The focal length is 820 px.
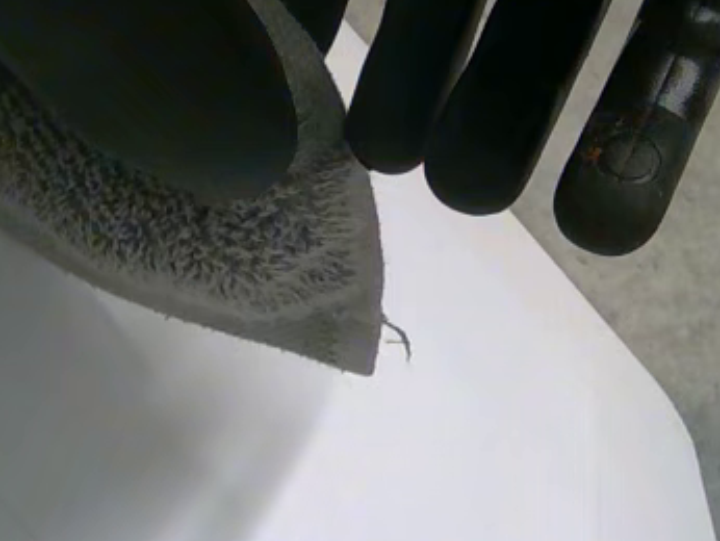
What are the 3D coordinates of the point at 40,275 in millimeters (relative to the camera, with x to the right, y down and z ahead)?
(-80, 1, 206)

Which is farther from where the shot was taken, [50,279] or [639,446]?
[639,446]

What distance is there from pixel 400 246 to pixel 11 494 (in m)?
0.269

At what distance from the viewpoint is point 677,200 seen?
63.5 centimetres

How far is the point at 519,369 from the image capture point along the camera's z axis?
42.7 centimetres

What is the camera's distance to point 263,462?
224 mm

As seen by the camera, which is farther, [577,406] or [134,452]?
[577,406]

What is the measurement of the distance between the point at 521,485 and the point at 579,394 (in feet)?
0.520

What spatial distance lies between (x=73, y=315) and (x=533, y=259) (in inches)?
17.96

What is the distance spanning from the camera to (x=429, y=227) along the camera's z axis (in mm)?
468

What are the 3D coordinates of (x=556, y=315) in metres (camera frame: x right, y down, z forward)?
(0.133, 0.030, 0.557)

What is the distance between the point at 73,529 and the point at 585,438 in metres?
0.325

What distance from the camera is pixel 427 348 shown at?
1.160ft

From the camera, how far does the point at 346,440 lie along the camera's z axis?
26.1 centimetres

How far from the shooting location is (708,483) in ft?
2.289

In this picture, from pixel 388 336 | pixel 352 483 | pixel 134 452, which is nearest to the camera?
pixel 134 452

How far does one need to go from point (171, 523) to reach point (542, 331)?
0.354m

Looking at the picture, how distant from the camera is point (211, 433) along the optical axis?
216mm

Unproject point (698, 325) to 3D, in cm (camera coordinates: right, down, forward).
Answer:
(27.2, 4.4, 66.0)

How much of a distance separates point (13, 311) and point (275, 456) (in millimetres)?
81

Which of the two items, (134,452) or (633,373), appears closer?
(134,452)

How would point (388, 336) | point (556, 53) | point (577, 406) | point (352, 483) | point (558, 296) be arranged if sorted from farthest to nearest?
point (558, 296) → point (577, 406) → point (388, 336) → point (352, 483) → point (556, 53)

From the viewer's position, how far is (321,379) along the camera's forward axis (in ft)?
0.897
